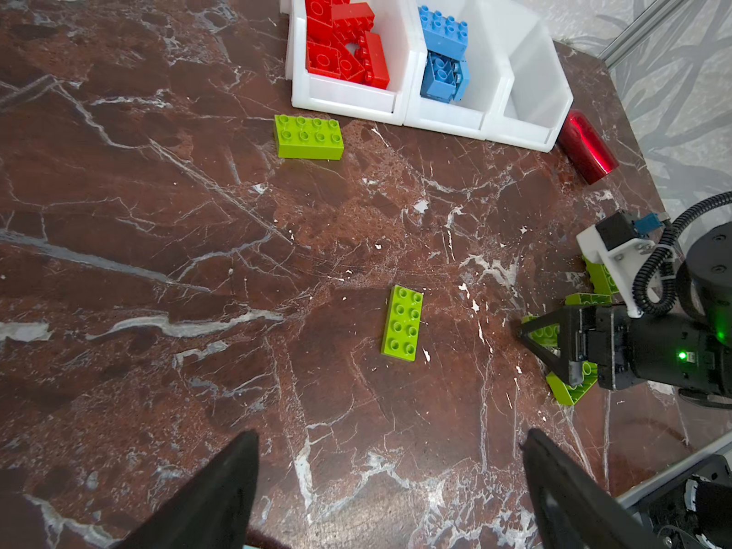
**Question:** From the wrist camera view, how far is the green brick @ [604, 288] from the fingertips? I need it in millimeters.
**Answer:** 444 millimeters.

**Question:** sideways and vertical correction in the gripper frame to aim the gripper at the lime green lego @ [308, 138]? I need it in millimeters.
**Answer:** Left: 76 millimeters / up: 63 millimeters.

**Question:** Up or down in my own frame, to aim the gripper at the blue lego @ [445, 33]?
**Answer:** Up.

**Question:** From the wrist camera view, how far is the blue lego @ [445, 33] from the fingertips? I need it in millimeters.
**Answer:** 402 millimeters.

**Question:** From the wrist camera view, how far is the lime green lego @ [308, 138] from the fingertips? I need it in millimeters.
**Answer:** 278 millimeters.

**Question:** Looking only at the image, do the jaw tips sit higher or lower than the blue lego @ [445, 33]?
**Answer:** Lower.

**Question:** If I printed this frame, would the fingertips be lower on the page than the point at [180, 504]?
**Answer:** No.

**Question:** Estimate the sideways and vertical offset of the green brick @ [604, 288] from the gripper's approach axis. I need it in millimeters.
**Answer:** Right: 299 millimeters / down: 120 millimeters.

